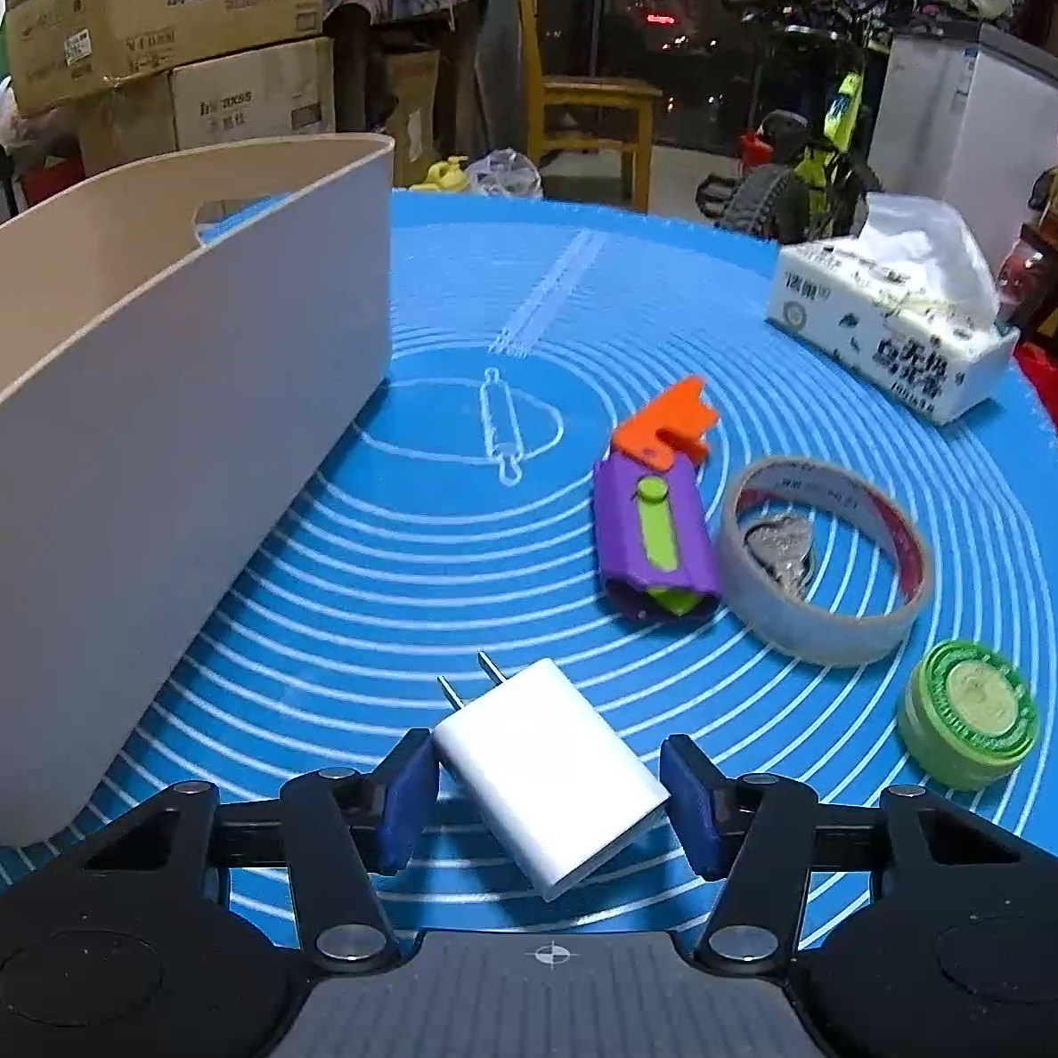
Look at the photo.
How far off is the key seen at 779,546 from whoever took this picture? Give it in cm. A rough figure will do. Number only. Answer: 23
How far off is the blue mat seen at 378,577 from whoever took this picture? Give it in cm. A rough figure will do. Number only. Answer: 22
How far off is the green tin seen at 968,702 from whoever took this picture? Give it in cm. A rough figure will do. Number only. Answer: 18
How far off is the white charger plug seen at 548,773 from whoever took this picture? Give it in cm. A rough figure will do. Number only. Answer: 13
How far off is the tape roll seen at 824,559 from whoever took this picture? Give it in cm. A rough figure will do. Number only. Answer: 24
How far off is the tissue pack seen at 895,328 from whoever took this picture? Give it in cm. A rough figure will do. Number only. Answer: 30
